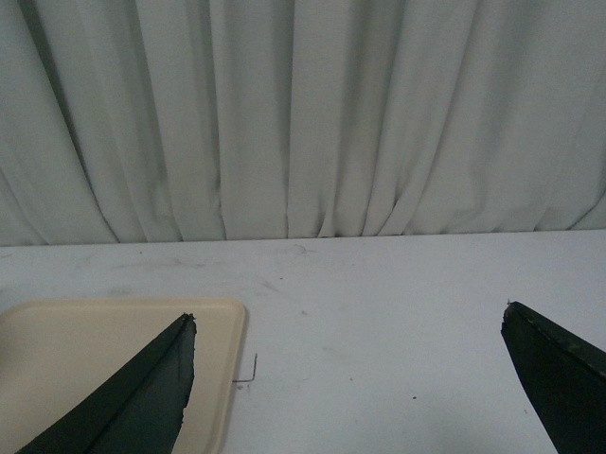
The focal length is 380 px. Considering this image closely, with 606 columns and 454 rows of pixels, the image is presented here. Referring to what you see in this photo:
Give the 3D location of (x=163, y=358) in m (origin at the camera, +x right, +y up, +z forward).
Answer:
(-0.030, -0.027, 0.080)

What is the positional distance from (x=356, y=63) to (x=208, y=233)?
0.330m

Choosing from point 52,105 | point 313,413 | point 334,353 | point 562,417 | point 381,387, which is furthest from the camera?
point 52,105

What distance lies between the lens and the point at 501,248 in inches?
23.35

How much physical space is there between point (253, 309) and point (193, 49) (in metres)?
0.317

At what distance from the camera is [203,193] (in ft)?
1.777

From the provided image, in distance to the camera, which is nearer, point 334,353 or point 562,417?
point 562,417

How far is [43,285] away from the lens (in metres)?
0.522

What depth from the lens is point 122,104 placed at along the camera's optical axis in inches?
17.94

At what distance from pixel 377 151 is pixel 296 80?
0.493ft

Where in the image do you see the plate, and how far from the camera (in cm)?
[96, 350], 42.2 cm

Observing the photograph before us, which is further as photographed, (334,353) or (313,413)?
(334,353)

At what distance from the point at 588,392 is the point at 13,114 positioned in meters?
0.605

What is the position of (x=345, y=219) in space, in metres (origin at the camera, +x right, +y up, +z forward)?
(0.066, 0.018, 0.594)

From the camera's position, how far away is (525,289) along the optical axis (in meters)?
0.506

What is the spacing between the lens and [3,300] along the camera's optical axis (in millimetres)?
496

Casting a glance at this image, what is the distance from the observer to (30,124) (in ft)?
1.566

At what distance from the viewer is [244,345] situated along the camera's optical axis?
0.425m
